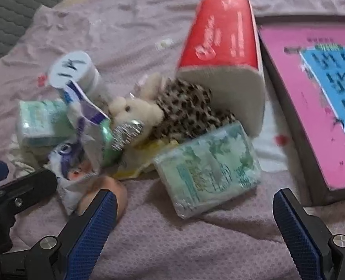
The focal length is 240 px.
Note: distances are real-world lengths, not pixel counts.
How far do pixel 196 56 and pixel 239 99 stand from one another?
0.052 metres

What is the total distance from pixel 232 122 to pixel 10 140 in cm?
32.8

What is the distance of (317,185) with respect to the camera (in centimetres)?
16.4

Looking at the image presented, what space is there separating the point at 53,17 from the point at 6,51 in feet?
0.663

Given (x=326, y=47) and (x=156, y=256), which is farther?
(x=326, y=47)

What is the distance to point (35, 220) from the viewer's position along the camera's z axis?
0.748 ft

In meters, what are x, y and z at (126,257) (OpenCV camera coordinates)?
(-0.042, 0.104, 0.195)

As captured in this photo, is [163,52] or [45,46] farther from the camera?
[45,46]

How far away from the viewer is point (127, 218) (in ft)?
0.685

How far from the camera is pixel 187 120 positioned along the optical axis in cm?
20.0

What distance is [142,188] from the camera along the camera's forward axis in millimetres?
221

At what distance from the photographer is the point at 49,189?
143 millimetres

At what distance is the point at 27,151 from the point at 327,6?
1.924 ft

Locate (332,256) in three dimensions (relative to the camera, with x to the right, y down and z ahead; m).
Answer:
(0.054, 0.042, 0.064)

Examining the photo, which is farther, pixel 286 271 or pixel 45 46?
pixel 45 46

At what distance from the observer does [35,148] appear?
24.3 cm

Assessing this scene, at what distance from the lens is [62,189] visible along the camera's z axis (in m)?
0.194
